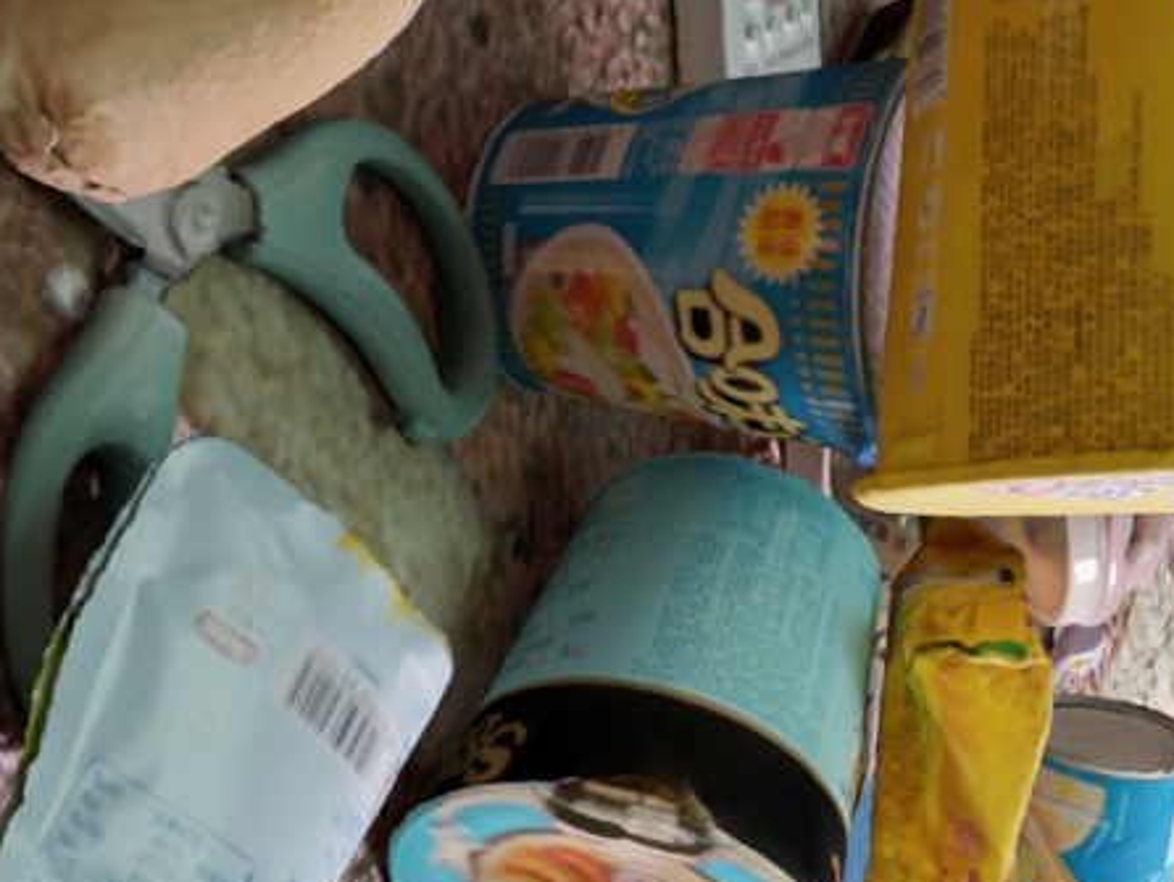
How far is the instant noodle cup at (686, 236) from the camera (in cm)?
56.3
